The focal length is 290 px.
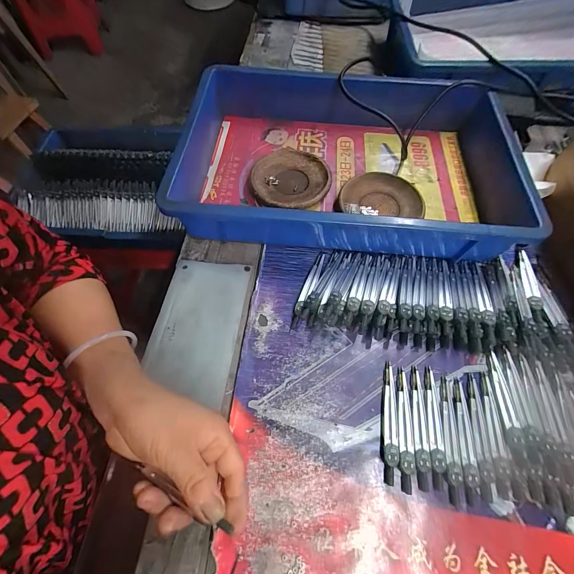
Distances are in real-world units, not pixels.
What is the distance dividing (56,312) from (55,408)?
11.2 centimetres

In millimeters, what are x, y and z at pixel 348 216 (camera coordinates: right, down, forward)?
(66, -77, 313)

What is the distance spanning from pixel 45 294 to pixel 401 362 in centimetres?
37.4

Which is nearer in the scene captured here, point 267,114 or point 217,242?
point 217,242

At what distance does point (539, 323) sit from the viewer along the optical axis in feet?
1.066

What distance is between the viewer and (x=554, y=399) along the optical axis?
297mm

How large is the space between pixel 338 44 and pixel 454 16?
0.768 ft

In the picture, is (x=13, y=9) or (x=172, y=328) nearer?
(x=172, y=328)

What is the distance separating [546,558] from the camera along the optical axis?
0.248 m

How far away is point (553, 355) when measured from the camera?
1.057 feet

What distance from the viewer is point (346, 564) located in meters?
0.246

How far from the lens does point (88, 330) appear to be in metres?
0.288

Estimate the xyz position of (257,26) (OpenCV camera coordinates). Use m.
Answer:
(-0.063, -0.564, 0.626)

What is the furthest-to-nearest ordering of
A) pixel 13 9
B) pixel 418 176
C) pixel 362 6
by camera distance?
pixel 13 9 → pixel 362 6 → pixel 418 176

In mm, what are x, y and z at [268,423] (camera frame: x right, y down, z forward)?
(-19, 138, 293)

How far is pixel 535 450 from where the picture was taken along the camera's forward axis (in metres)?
0.274

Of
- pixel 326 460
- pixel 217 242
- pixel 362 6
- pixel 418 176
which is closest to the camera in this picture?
pixel 326 460

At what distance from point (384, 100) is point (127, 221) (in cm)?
50.2

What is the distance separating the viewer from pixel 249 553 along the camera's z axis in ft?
0.813

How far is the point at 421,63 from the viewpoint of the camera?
0.455m

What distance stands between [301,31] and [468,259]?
2.047ft

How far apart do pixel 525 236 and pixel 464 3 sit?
0.589m

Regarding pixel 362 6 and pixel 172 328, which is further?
pixel 362 6
